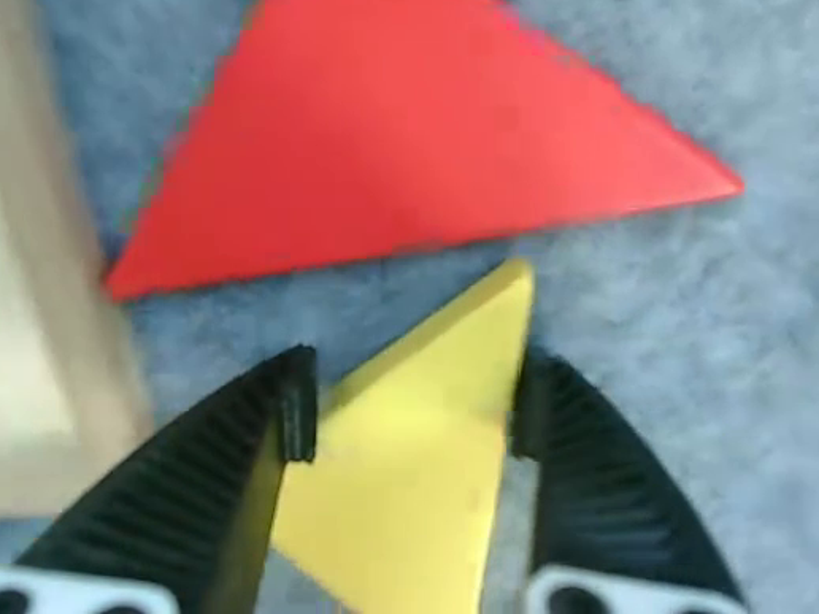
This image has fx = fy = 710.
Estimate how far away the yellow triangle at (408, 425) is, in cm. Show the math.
Physical size: about 3.2 cm
Endpoints: (328, 397), (504, 460)
Apparent size = sqrt((504 - 328)^2 + (460 - 397)^2) = 187 px
Depth = focal length * physical size / apparent size = 710 * 3.2 / 187 = 12.1 cm
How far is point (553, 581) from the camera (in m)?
0.073
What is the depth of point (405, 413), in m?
0.119
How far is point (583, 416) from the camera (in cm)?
10.2
